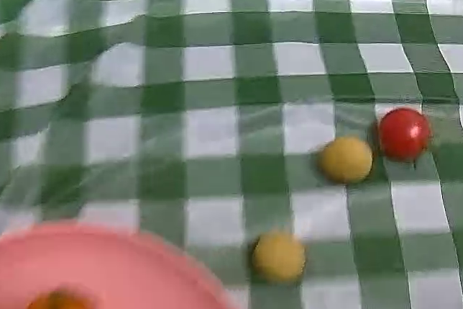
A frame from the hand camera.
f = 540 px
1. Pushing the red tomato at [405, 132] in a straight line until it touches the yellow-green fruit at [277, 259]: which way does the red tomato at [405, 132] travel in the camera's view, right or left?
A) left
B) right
A) left
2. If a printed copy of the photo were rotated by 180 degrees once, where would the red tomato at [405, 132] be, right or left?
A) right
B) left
B) left
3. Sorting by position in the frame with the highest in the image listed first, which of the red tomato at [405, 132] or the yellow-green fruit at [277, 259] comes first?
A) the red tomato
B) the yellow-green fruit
A) the red tomato
